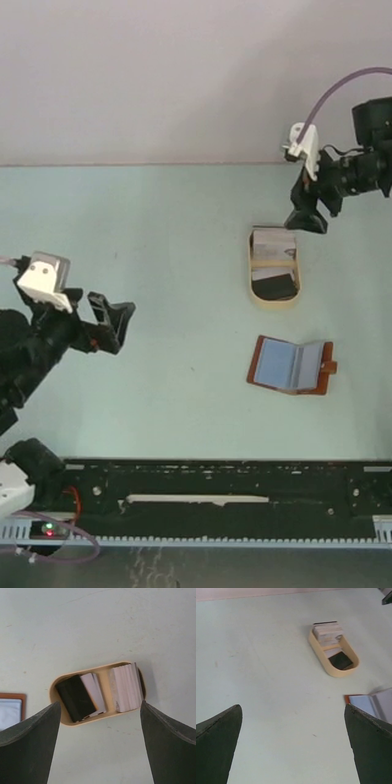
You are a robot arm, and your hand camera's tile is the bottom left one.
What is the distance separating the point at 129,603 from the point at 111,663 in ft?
0.486

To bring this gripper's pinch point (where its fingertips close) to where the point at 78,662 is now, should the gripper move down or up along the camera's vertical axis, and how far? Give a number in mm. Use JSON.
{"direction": "up", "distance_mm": 68}

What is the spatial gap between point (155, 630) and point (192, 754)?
1.274 ft

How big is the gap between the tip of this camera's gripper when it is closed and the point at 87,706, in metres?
0.217

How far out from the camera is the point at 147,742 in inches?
4.99

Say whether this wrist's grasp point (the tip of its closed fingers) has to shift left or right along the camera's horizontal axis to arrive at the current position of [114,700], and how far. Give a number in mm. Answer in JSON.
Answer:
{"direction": "right", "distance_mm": 33}

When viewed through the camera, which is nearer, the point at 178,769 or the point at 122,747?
the point at 178,769

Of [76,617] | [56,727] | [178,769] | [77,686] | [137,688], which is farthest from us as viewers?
[76,617]

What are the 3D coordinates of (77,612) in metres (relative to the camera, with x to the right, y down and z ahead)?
(-0.046, -0.162, 0.389)

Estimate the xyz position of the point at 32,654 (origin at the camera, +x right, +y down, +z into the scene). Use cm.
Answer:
(-13.8, -6.8, 37.4)

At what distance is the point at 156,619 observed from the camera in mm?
409

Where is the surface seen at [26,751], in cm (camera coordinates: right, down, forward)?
(-3.3, 3.0, 8.1)

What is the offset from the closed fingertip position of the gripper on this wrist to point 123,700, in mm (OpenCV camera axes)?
(47, 11, 182)

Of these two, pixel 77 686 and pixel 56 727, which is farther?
pixel 77 686

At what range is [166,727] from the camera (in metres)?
0.091

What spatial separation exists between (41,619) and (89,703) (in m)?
0.207

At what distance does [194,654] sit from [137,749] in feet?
0.861

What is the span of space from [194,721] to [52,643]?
36.8cm

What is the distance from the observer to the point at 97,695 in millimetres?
370

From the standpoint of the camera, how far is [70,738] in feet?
1.223

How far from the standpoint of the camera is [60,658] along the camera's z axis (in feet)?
1.246

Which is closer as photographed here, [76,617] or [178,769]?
[178,769]

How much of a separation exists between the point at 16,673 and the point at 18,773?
33.1 centimetres

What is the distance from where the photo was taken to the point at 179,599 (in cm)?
41.8

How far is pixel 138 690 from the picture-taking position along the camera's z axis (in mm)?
333

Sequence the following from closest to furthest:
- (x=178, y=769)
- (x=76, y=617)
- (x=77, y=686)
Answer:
1. (x=178, y=769)
2. (x=77, y=686)
3. (x=76, y=617)

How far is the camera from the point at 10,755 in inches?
2.66
